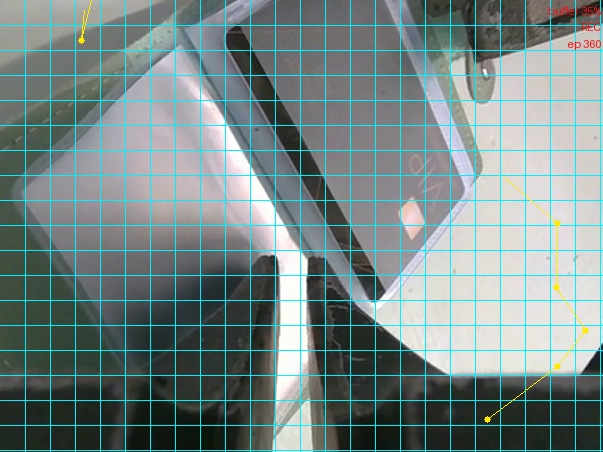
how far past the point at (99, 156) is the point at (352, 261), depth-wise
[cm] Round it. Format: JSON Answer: {"estimate_cm": 4}
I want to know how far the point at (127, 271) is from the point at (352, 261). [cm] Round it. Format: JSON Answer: {"estimate_cm": 6}
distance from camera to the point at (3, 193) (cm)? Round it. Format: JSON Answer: {"estimate_cm": 11}
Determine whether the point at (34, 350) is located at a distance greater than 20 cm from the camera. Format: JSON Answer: {"estimate": false}
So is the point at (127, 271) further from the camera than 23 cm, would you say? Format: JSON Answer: {"estimate": false}
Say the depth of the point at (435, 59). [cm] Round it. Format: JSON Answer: {"estimate_cm": 18}
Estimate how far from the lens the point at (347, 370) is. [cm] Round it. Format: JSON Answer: {"estimate_cm": 8}
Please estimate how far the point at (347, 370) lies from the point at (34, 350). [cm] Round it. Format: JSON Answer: {"estimate_cm": 7}
